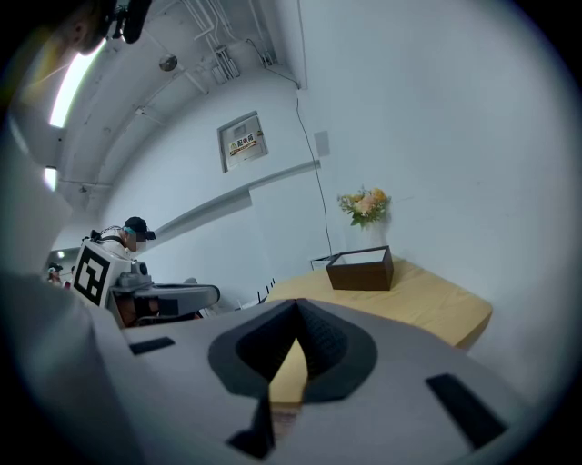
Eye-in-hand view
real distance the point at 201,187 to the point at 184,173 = 370 mm
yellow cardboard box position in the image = can't see any yellow cardboard box
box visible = yep
